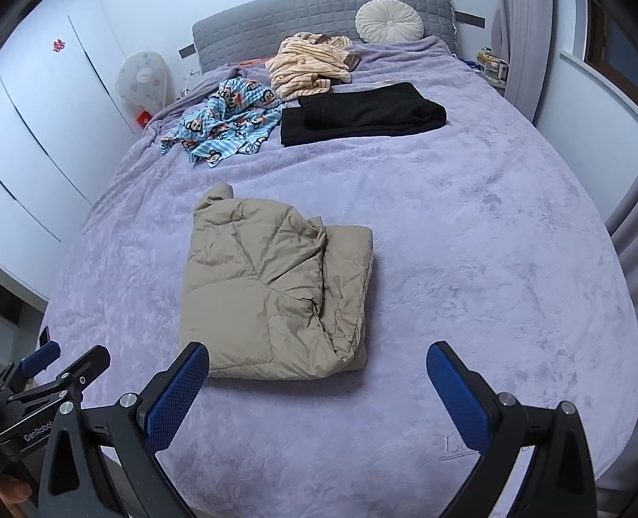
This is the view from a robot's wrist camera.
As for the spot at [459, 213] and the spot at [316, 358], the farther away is the spot at [459, 213].
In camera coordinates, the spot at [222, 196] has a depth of 44.5 cm.
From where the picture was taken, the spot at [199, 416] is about 31.1 cm away.
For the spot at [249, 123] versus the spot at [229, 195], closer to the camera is the spot at [229, 195].
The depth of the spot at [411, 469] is 23.0 cm.
